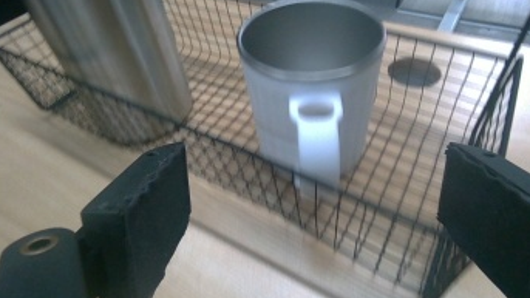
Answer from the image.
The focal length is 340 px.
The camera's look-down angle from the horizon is 48°.
